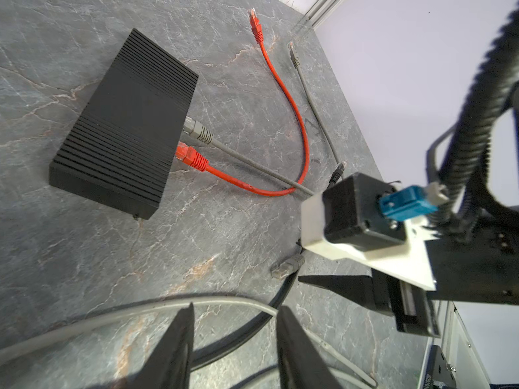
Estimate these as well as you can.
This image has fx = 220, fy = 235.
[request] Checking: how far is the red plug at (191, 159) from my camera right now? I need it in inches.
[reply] 7.8 in
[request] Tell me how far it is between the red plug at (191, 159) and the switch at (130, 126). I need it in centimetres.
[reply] 5.5 cm
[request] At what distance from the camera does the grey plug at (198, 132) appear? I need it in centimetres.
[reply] 21.2 cm
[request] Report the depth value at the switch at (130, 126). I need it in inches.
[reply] 6.4 in
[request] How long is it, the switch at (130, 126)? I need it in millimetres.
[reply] 140 mm
